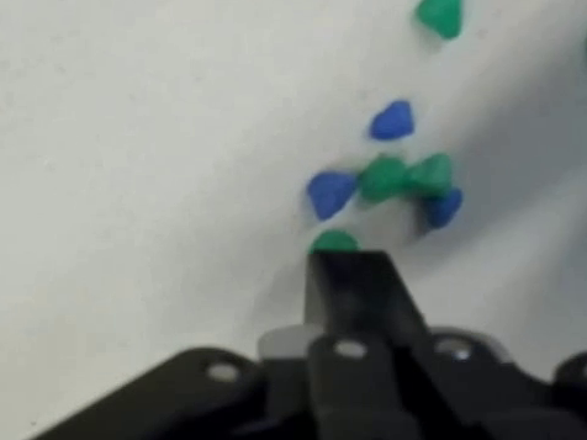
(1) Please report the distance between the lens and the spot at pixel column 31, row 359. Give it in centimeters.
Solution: Somewhere near 17.7 cm.
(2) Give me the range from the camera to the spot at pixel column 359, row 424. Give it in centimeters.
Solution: The camera is 10.4 cm from the spot at pixel column 359, row 424.
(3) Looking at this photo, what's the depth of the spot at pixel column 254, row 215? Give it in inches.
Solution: I'd say 6.8 in.
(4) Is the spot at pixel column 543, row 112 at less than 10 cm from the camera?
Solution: No.
